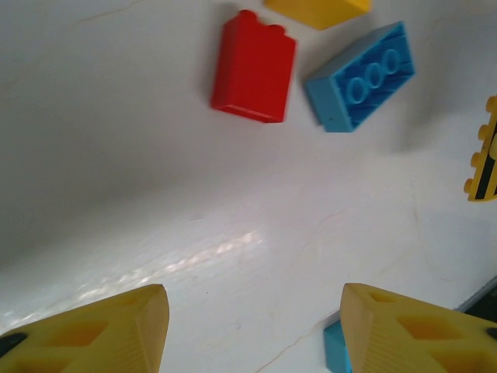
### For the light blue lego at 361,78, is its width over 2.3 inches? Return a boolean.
false

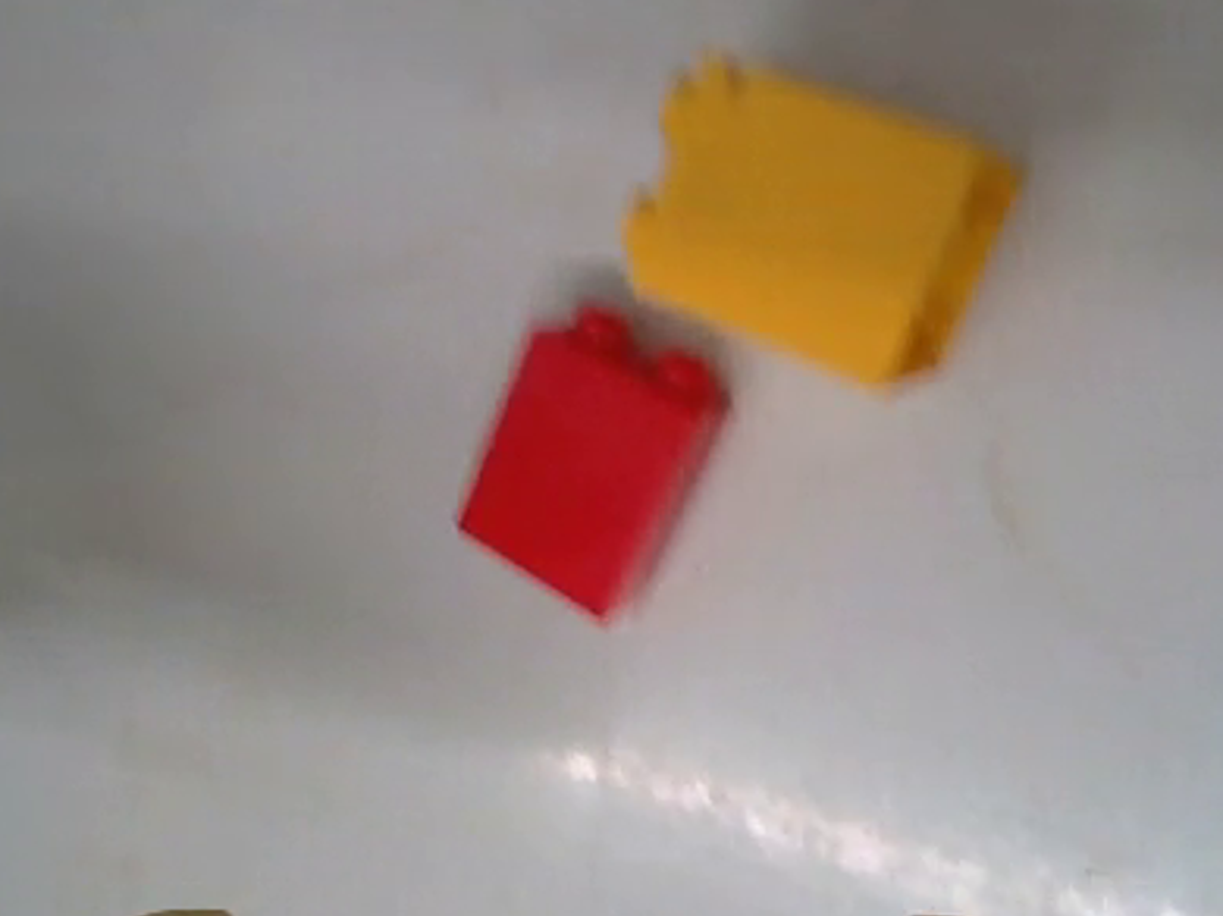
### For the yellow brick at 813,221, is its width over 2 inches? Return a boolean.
false

